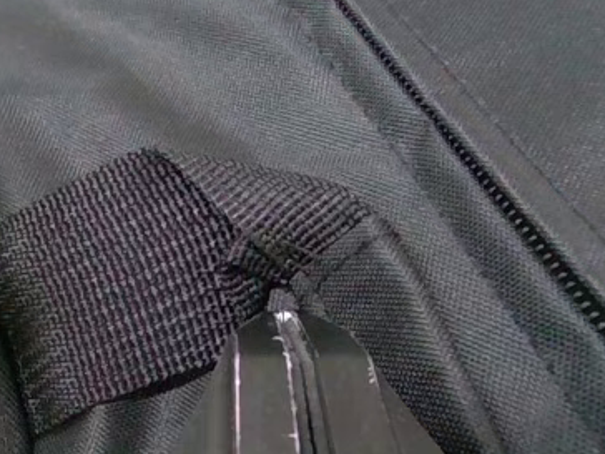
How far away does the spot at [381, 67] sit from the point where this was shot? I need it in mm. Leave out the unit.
127
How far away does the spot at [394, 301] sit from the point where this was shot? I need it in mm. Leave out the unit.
100
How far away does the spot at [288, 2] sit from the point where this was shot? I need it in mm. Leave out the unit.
141
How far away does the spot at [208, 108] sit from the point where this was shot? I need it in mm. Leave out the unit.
130
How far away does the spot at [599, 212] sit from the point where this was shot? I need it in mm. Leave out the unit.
103
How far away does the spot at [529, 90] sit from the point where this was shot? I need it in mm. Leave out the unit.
119
